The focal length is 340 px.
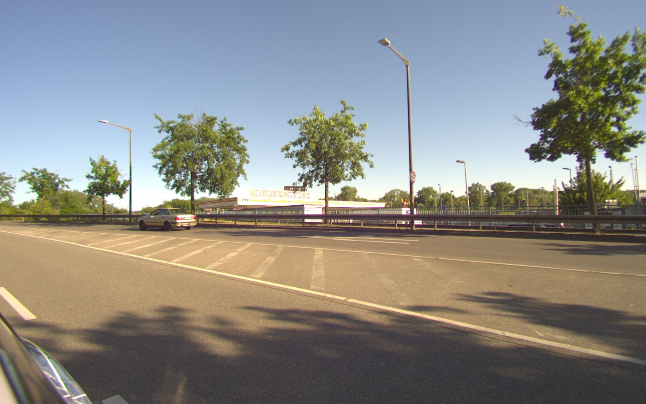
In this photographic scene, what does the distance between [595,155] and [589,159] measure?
0.45 metres

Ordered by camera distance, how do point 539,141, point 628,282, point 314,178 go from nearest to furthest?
1. point 628,282
2. point 539,141
3. point 314,178

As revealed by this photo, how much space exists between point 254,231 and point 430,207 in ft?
34.5

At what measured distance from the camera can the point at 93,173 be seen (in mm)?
32060

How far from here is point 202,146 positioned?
2981cm

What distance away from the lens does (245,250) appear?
11134 mm

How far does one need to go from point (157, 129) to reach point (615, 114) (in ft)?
89.9

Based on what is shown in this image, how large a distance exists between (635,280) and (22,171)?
50.5 meters

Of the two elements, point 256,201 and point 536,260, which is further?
point 256,201

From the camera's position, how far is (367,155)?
18.8m

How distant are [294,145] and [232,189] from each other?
31.3ft

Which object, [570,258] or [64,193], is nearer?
[570,258]

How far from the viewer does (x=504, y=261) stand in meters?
8.25

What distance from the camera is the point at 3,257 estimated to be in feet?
34.9

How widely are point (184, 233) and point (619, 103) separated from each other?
69.1 ft

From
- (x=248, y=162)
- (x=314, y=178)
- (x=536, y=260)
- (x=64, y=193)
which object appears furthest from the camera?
(x=64, y=193)

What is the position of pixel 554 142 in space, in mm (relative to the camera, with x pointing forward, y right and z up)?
(13960, 9856, 2336)

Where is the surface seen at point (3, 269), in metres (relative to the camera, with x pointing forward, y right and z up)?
(8.50, -7.97, -1.69)

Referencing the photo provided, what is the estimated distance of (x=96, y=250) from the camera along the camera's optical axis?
1203cm

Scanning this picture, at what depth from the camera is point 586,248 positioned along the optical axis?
10.1 metres

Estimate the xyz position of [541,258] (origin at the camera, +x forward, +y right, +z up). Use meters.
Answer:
(8.53, 5.67, -1.43)

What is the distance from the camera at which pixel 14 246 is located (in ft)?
45.3

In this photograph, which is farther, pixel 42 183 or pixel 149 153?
pixel 42 183
